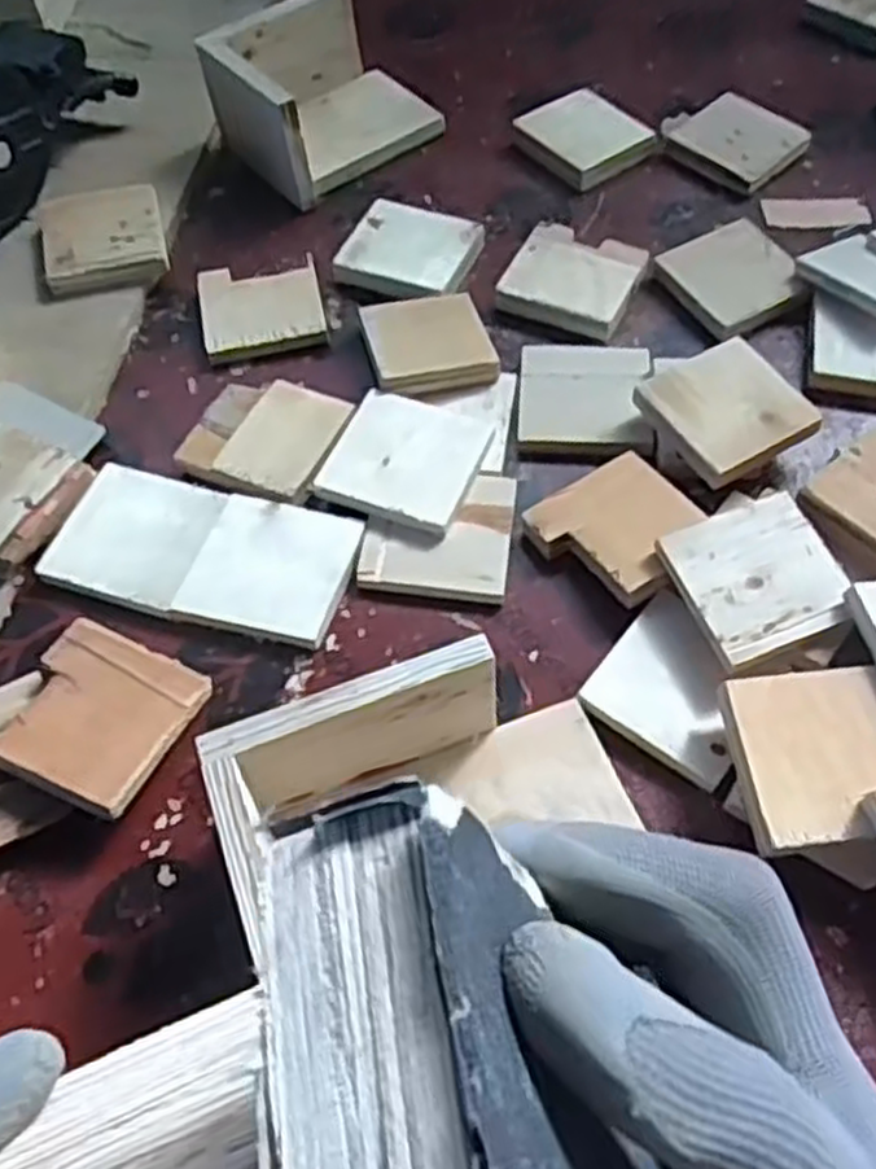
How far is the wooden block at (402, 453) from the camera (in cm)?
63.9
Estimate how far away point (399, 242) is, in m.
0.74
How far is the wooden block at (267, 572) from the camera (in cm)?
60.4
